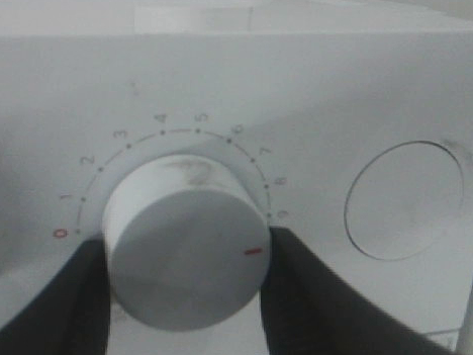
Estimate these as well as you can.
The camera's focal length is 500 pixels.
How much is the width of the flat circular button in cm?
The flat circular button: about 3.4 cm.
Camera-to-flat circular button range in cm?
It's about 13.4 cm away.
